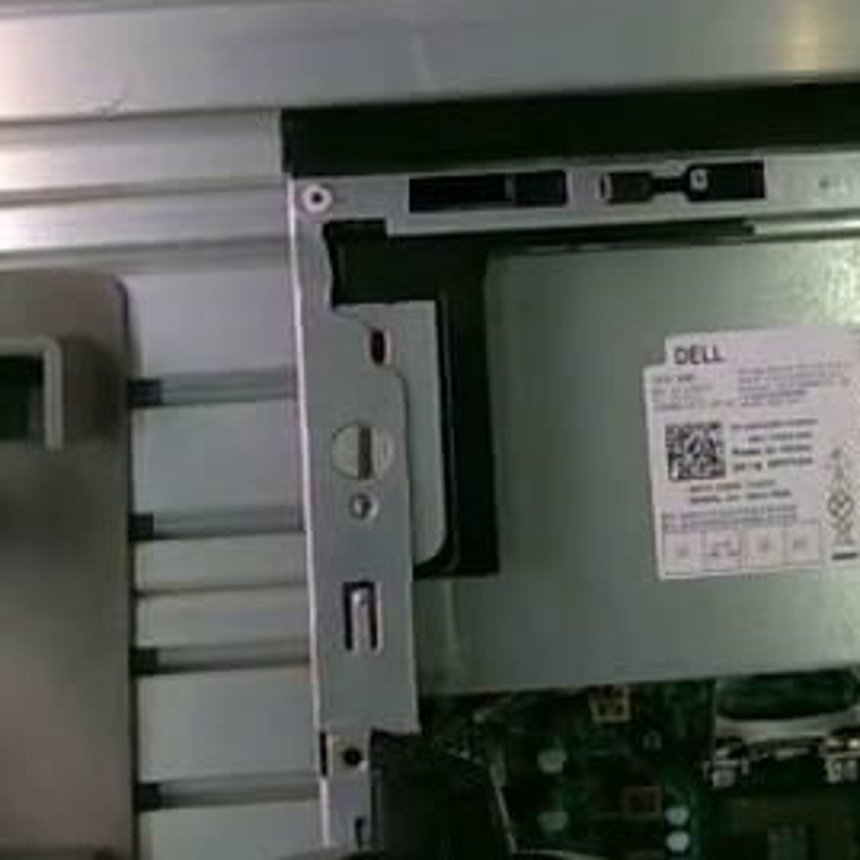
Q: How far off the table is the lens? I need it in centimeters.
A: 37.6
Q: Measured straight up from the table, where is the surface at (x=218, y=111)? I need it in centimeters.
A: 0.0
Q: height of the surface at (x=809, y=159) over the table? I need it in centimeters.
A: 16.6
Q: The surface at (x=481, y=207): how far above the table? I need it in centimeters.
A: 16.5
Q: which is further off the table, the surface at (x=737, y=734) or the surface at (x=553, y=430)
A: surface at (x=553, y=430)
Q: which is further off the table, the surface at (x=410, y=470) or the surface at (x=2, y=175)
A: surface at (x=410, y=470)
